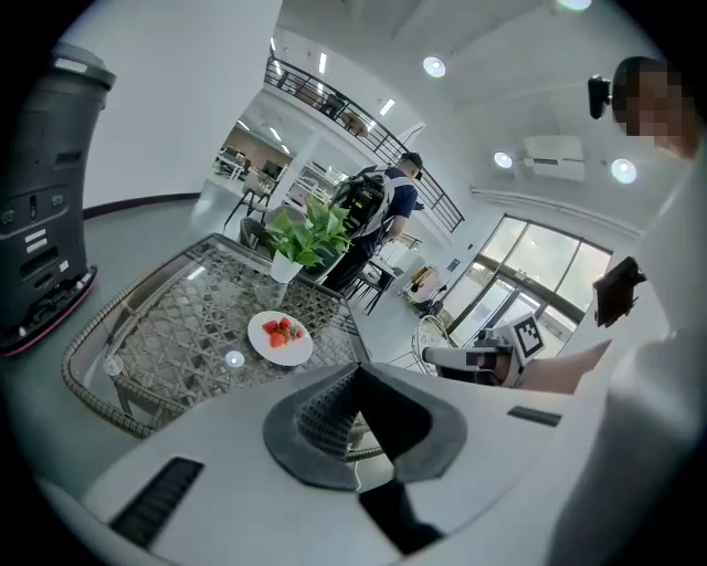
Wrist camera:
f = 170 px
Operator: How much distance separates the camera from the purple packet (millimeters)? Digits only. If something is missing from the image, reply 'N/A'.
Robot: N/A
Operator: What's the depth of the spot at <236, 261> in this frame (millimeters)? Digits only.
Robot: 482
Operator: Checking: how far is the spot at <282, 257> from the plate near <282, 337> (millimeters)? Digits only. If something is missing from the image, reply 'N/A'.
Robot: 276
